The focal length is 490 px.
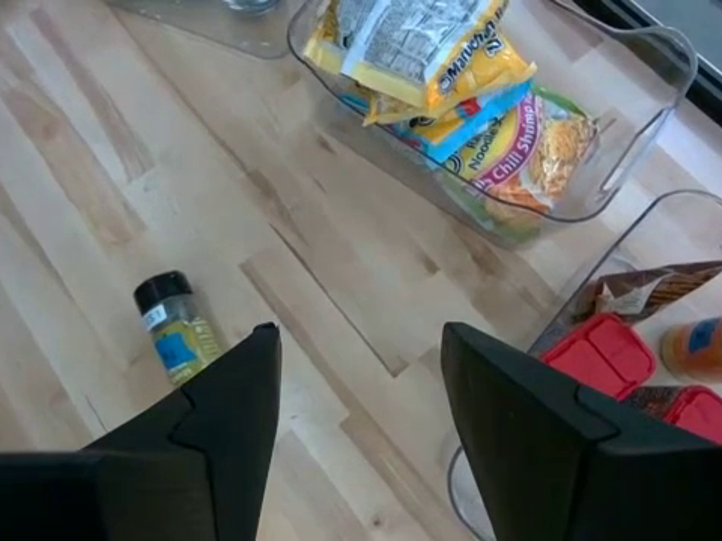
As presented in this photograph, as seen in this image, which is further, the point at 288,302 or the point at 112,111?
the point at 112,111

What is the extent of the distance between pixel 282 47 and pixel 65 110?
0.221m

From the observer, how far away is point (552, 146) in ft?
1.291

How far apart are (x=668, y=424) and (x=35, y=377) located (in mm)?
458

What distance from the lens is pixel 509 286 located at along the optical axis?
1.348 feet

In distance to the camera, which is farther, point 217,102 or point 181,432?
point 217,102

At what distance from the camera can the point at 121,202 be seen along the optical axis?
43.0 cm

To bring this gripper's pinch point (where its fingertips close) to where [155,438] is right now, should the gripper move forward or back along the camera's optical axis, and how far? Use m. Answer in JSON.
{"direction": "back", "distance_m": 0.051}

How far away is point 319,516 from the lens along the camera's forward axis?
1.207 feet

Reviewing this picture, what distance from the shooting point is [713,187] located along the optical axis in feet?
1.416

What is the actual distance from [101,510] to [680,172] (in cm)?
50.5

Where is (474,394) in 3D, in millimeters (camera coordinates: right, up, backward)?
(22, -24, -97)

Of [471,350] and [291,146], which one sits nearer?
[471,350]

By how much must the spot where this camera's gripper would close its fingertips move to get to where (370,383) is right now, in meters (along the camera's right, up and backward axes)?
(0.005, -0.072, -0.282)

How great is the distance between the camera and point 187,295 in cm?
37.7

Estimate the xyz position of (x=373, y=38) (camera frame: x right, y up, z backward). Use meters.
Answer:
(0.008, 0.154, -0.325)

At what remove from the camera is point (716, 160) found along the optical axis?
17.22 inches

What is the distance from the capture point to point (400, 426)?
38.4 centimetres

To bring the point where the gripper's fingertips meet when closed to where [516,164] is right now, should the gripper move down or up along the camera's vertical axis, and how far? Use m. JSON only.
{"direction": "up", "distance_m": 0.101}

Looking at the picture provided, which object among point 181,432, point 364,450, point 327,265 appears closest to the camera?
point 181,432

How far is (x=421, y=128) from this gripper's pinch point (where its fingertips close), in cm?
28.1

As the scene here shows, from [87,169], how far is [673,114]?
20.96 inches

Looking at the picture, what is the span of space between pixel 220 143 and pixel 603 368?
357 millimetres

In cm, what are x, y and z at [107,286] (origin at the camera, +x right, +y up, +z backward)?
(-22.2, -1.4, -41.1)

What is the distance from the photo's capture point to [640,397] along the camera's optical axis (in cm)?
36.1

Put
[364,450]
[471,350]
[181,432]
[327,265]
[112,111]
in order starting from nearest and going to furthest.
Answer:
[181,432], [471,350], [364,450], [327,265], [112,111]

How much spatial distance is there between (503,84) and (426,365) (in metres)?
0.218
